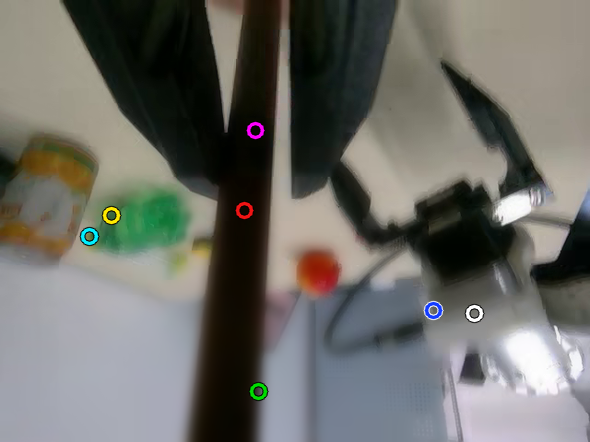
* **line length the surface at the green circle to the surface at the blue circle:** 12.6 centimeters
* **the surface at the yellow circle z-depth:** 41.4 centimeters
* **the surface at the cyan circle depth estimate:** 44.1 centimeters
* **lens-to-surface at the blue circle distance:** 17.1 centimeters
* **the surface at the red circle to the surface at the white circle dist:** 12.9 centimeters
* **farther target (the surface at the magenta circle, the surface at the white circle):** The surface at the white circle
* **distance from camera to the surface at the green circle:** 6.8 centimeters
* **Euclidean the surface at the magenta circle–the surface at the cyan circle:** 43.3 centimeters
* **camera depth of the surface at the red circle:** 7.8 centimeters
